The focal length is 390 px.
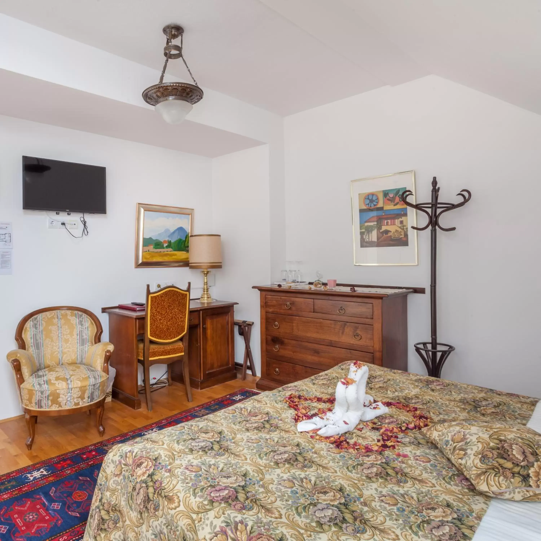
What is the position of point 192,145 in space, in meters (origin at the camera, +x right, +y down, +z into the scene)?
(-0.85, -1.36, 4.26)

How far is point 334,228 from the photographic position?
4.00 m

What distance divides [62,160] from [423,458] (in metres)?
3.70

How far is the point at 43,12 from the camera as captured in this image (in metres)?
2.47

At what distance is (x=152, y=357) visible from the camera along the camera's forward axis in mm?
3461

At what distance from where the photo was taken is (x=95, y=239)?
12.5 feet

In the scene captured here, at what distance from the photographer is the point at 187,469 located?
49.6 inches

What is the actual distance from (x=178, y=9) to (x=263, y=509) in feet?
8.97

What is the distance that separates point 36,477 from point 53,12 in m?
2.88

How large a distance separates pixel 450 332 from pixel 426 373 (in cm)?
42

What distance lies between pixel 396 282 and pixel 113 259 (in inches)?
109

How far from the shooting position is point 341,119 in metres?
3.93

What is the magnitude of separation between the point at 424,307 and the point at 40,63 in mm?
3444

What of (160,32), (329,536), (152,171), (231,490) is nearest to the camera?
(329,536)

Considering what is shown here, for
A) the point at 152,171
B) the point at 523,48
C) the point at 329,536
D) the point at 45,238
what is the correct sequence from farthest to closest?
1. the point at 152,171
2. the point at 45,238
3. the point at 523,48
4. the point at 329,536

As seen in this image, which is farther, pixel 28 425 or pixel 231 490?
pixel 28 425

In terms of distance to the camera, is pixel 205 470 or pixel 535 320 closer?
pixel 205 470

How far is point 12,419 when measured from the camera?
3266 millimetres

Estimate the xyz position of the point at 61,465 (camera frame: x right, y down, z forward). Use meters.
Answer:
(-1.34, 1.25, 2.51)

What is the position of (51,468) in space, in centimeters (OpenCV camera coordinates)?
(-138, 125, 247)

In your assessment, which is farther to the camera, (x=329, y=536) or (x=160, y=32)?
(x=160, y=32)

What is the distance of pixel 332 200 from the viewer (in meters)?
4.01

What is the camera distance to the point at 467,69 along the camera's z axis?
247 cm
